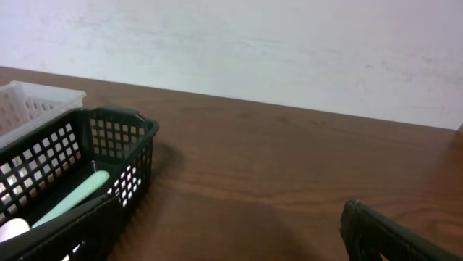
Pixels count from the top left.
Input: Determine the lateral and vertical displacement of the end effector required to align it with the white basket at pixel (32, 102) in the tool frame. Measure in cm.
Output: 30.3cm left, then 3.9cm down
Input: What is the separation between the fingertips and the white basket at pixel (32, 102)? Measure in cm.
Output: roughly 40.6cm
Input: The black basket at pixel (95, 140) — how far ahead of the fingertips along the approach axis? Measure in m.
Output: roughly 0.230m
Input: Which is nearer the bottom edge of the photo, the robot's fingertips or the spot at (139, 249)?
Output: the spot at (139, 249)
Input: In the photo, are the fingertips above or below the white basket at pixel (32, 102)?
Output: below
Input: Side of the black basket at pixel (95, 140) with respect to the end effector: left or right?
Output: left
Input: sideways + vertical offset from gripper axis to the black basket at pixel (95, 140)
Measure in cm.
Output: 19.7cm left, then 8.5cm down
